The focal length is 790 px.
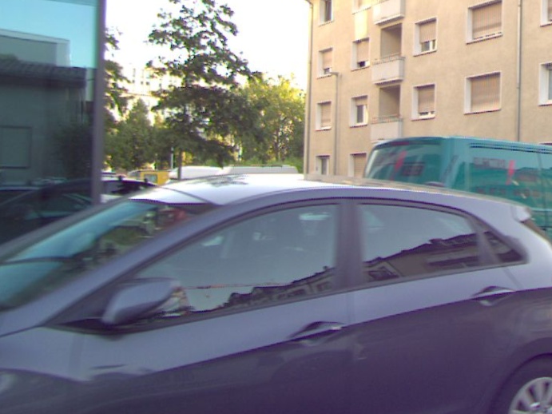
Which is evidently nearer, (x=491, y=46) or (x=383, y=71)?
(x=491, y=46)

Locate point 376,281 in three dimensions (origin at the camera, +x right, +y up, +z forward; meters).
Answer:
(0.47, -0.33, 3.61)

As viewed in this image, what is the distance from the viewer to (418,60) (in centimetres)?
3389

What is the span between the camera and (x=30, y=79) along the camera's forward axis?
20999mm

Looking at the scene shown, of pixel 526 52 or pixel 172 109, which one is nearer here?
pixel 172 109

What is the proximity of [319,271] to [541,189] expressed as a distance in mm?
4734

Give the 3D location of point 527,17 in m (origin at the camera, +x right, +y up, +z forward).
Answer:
(9.14, 6.67, 27.46)

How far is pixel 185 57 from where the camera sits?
23.4 metres

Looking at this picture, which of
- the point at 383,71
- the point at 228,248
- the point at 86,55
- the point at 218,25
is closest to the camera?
the point at 228,248

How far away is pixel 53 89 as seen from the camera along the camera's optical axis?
21.4 m

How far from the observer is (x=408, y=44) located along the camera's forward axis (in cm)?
3461

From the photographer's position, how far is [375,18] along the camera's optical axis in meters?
36.7

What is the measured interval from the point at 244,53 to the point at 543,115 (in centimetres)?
1118

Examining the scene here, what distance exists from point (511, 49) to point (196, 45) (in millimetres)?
12374

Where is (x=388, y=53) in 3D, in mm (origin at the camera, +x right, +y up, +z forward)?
(5446, 7083, 37431)

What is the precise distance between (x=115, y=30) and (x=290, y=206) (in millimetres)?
32736

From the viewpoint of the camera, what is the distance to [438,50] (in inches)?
1276

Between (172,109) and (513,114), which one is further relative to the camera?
(513,114)

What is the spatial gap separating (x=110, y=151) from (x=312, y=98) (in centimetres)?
1342

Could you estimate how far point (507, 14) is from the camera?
1119 inches

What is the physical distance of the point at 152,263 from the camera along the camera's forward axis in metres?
3.47

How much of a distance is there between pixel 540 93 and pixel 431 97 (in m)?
6.46

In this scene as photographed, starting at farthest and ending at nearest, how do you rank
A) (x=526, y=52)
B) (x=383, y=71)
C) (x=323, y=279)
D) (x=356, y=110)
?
(x=356, y=110)
(x=383, y=71)
(x=526, y=52)
(x=323, y=279)
